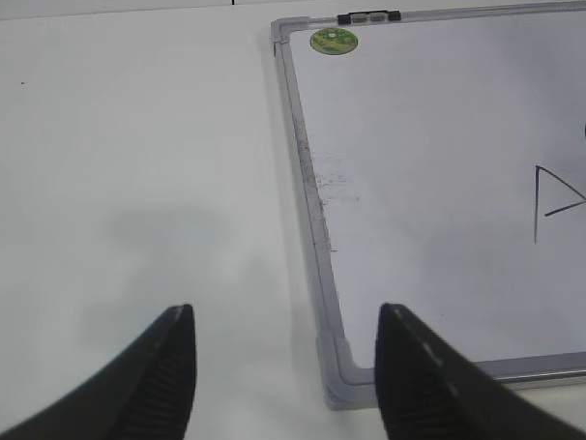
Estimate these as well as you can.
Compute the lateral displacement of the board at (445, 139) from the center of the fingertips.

Right: 15 centimetres

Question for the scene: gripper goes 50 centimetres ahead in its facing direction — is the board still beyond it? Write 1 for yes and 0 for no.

0

